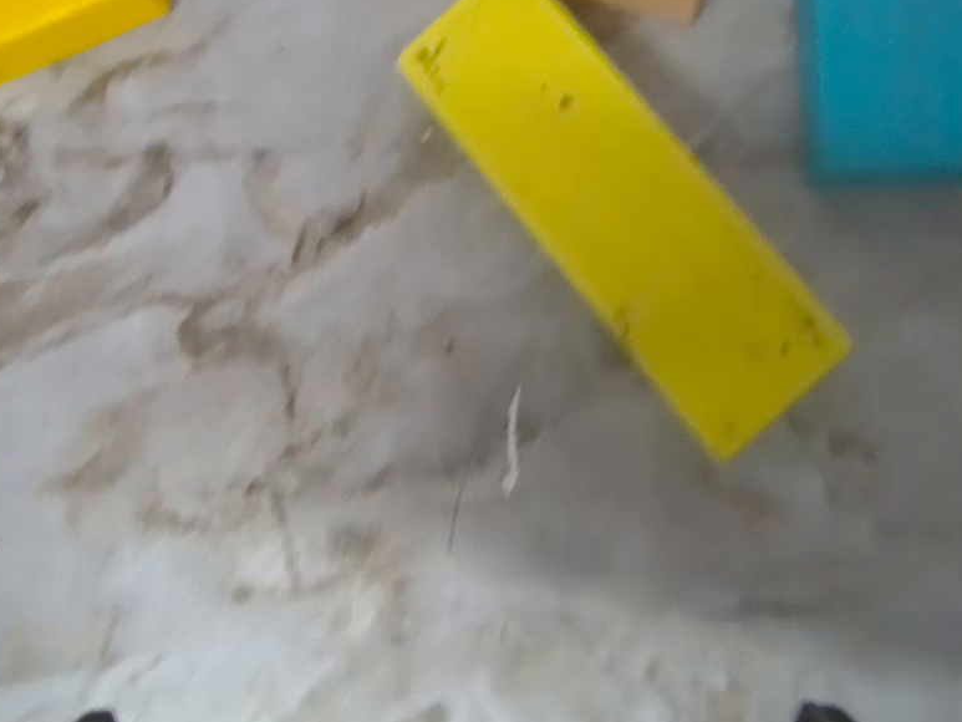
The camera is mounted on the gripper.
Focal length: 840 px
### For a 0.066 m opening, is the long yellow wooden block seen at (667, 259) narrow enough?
Yes

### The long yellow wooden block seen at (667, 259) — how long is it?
0.088 m

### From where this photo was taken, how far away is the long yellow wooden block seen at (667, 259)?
0.144 m

